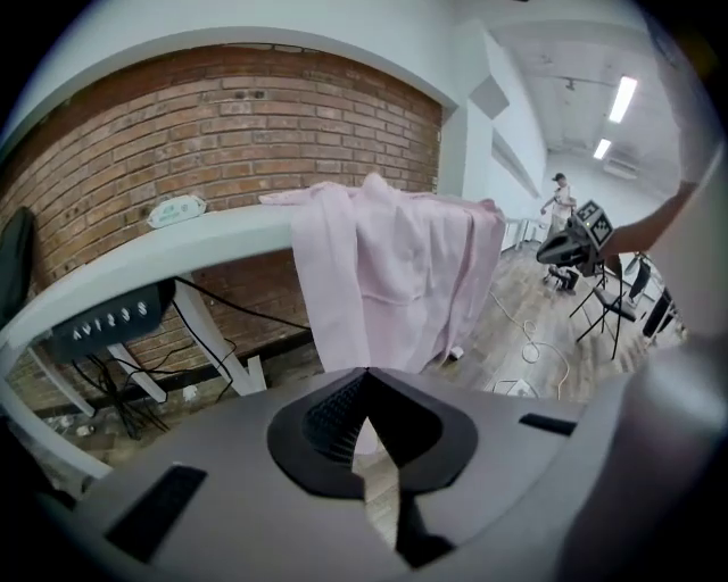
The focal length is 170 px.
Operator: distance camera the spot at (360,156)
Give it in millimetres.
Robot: 677 millimetres
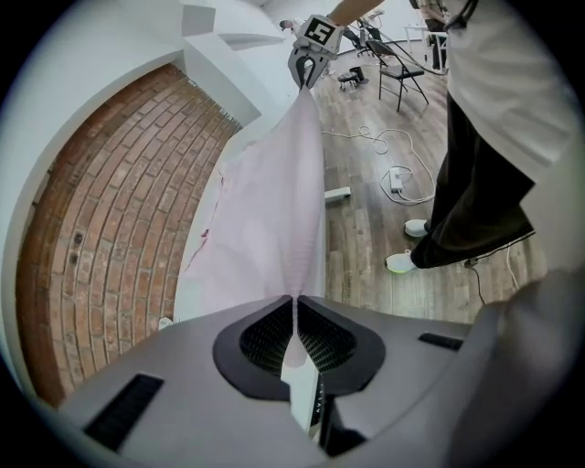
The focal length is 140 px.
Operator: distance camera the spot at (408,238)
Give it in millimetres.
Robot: 745 millimetres
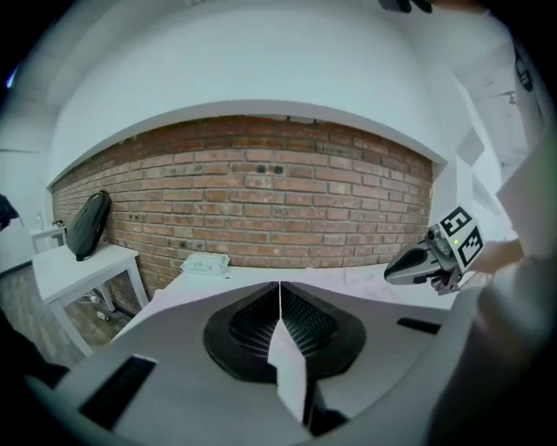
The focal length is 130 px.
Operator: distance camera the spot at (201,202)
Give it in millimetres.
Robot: 540 millimetres
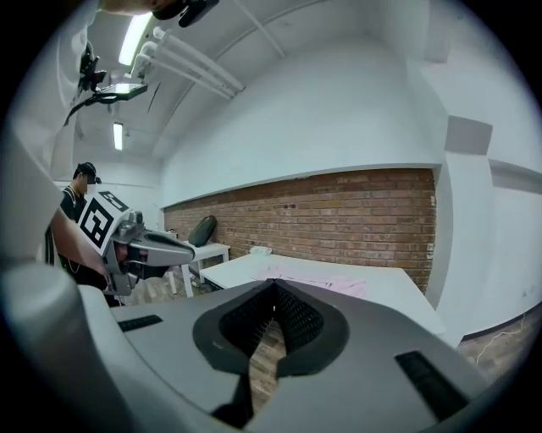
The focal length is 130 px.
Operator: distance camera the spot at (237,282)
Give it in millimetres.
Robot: 597 millimetres
